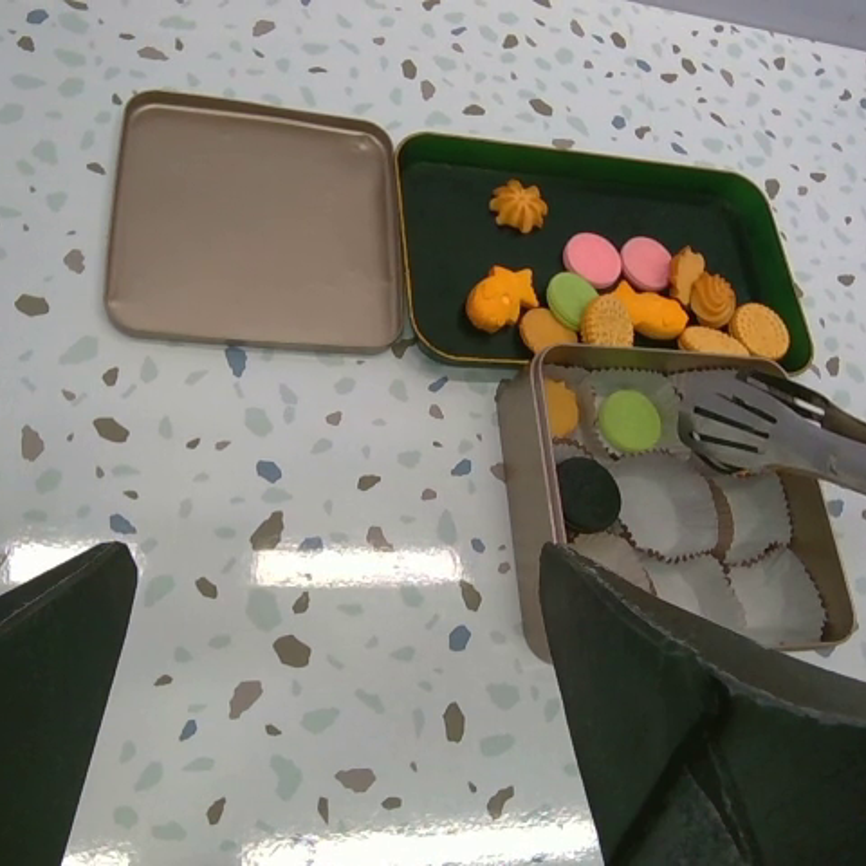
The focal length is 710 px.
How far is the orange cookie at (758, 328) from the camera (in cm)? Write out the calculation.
True size ≈ 4.6 cm
Opposite edges: (739, 311), (786, 353)
Size in the image = sqrt((786 - 739)^2 + (353 - 311)^2) = 63 px
Depth = focal length * true size / size in the image = 710 * 4.6 / 63 = 51.8 cm
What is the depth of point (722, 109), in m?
0.626
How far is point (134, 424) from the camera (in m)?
0.403
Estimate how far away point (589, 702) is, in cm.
11.6
